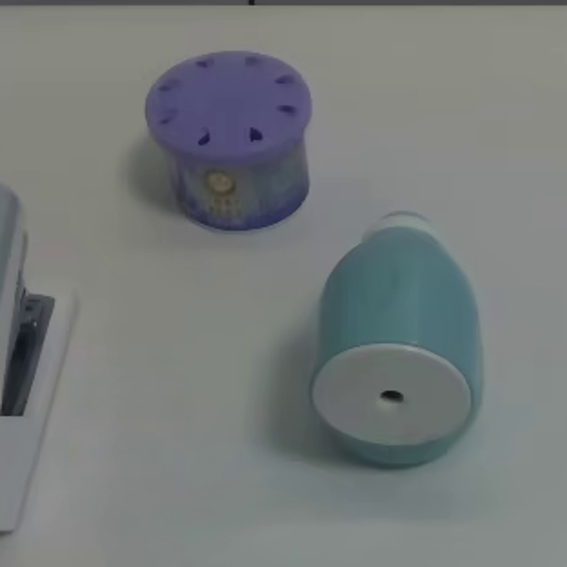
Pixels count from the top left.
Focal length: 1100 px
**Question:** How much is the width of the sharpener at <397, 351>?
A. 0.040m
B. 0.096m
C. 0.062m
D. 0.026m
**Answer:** C. 0.062m

